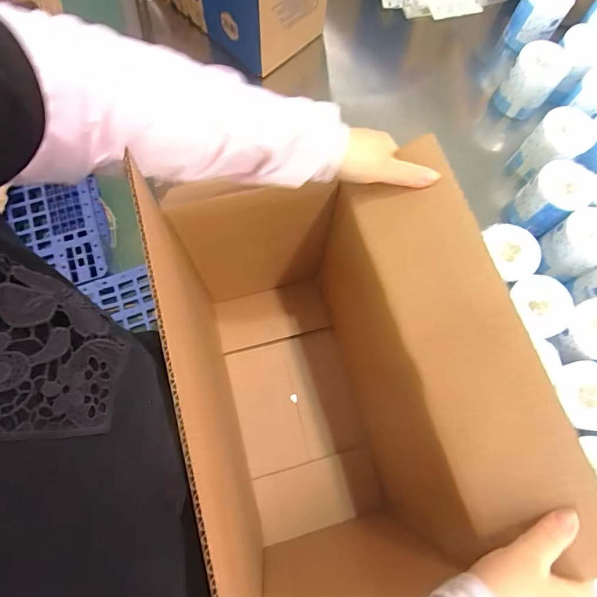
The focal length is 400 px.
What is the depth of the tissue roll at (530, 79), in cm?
83.7
